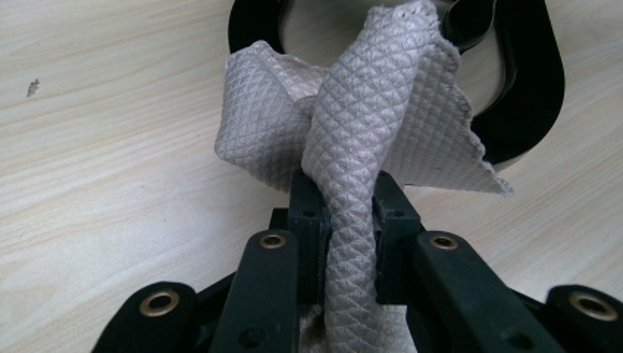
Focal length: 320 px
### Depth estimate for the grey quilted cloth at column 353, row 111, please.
Roughly 8.6 cm from the viewpoint.

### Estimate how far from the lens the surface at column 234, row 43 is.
Estimated at 25.0 cm.

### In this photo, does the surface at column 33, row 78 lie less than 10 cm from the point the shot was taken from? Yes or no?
no

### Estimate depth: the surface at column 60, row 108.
Around 21.3 cm.

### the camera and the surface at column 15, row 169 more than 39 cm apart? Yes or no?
no

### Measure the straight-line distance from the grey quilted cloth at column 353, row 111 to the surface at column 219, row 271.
Just about 12.6 cm.

